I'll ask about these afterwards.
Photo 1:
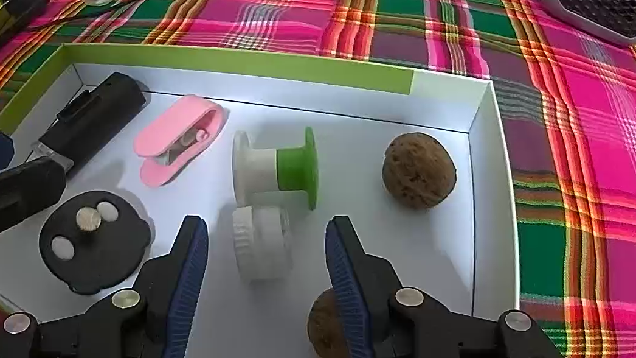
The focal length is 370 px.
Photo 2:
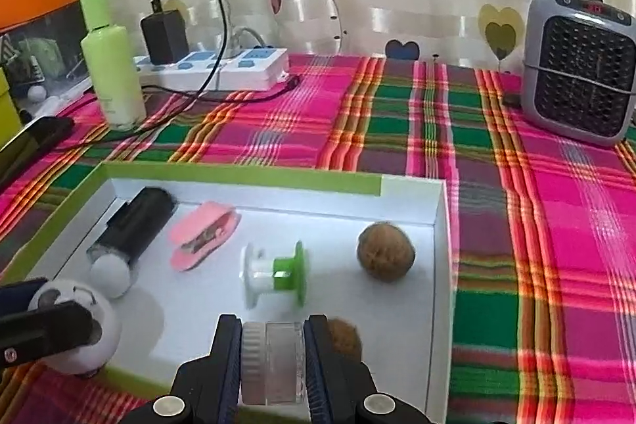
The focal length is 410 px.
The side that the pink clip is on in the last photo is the left.
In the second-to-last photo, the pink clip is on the left.
